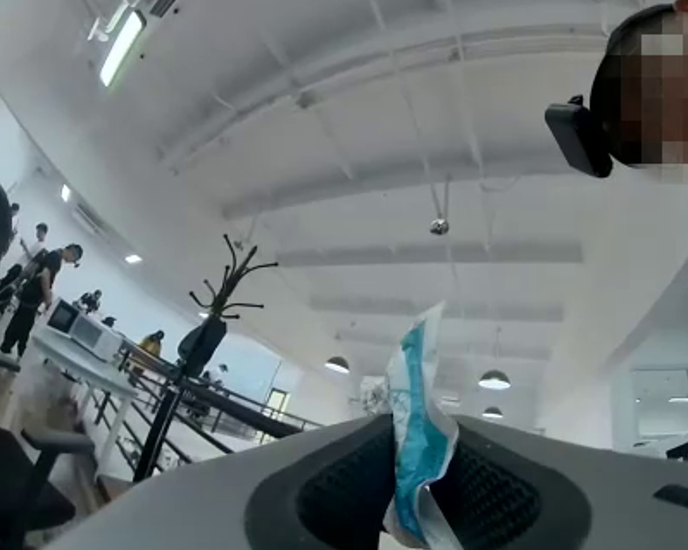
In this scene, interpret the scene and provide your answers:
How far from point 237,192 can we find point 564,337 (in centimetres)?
728.8

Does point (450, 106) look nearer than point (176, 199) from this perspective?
Yes

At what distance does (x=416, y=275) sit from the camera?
195.06 inches

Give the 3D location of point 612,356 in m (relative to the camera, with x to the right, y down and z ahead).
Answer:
(3.170, 0.961, 1.976)

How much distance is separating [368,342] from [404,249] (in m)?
3.95

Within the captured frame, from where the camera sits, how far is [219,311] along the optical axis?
1.29 metres

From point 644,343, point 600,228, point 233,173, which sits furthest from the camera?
point 233,173

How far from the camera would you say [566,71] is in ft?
4.97

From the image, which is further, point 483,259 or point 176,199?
point 176,199

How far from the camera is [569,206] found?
2.53 meters

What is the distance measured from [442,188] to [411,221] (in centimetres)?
84.4

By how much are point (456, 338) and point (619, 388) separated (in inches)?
159.76

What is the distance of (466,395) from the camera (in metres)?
6.90

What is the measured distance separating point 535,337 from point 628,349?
338.7 centimetres

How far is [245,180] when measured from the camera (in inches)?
175.82

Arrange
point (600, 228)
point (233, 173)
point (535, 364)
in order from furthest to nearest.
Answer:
point (535, 364) → point (233, 173) → point (600, 228)

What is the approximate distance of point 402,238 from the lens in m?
4.39

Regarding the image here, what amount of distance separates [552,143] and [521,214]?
1097 mm

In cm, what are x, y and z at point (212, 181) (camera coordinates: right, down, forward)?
(-248.6, -172.6, 476.0)

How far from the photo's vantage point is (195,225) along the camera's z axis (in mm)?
5294

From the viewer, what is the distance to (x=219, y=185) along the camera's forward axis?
4792mm

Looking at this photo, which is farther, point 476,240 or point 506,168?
point 476,240

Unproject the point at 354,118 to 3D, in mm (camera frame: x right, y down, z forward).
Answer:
(54, -1880, 2926)
